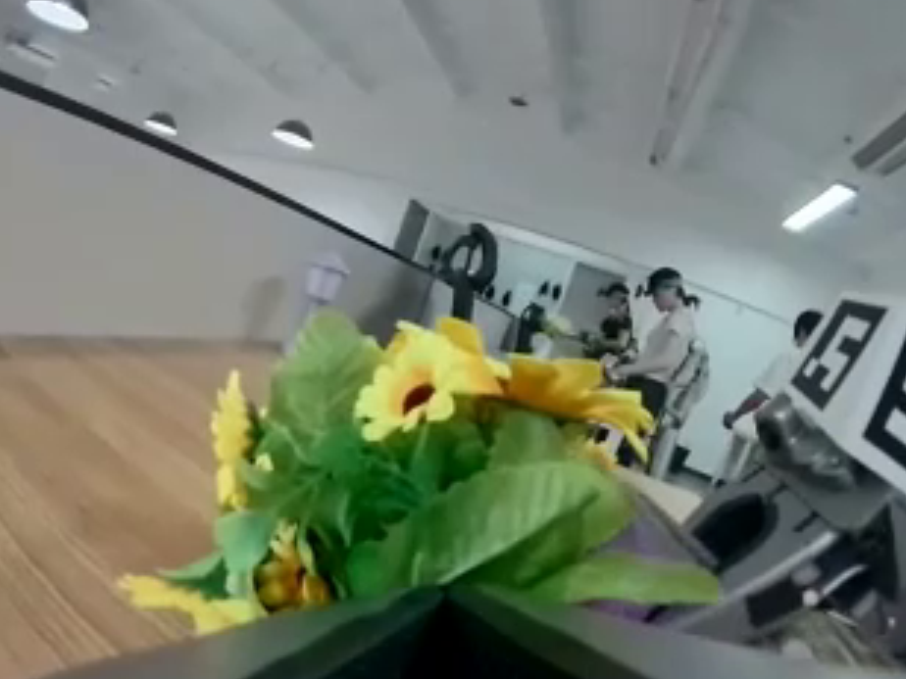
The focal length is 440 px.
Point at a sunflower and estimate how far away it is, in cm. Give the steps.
Pixel: (425, 368)
Endpoints: (356, 407), (469, 350)
Span in the image = √((469 − 356)² + (407 − 350)²) = 127 px
True span ≈ 3.8 cm
Distance from the camera = focal length × true span ÷ span in the image = 440 × 3.8 ÷ 127 = 13.2 cm
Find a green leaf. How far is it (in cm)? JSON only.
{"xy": [601, 577], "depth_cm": 11.4}
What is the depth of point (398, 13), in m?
3.712
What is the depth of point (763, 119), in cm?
319.9
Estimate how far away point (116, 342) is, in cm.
46.4
